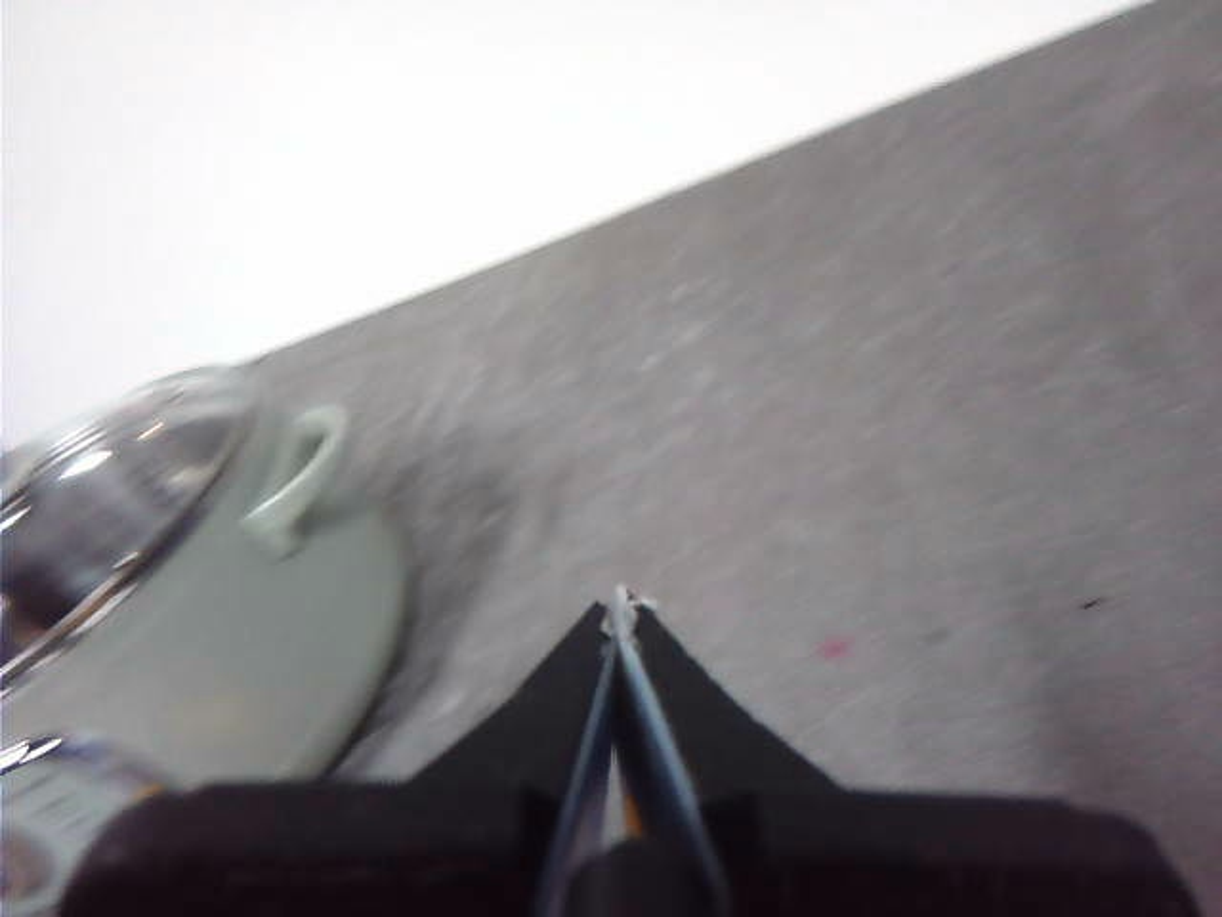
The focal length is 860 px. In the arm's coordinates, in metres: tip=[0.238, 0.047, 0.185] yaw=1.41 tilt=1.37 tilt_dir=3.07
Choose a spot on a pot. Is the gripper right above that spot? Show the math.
Pot: at (182, 612)
Spot straight below the gripper: below the picture
Gap right in the picture ≈ -0.207 m
Gap up in the picture ≈ 0.143 m
Picture right, in the arm's axes = (cos(yaw), sin(yaw)) = (cos(1.41), sin(1.41)) = (0.160, 0.987)
Picture up, in the arm's axes = (-sin(yaw), cos(yaw)) = (-0.987, 0.160)
Move = gap right · picture right + gap up · picture up = -0.207 · (0.160, 0.987) + 0.143 · (-0.987, 0.160) = (-0.174, -0.181) m
New position = tip + move = (0.238, 0.047) + (-0.174, -0.181) = (0.064, -0.134) m
Distance to move = √((-0.174)² + (-0.181)²) = 0.251 m
Lined up (within 0.02 m)? 0.251 ≥ 0.02, so no
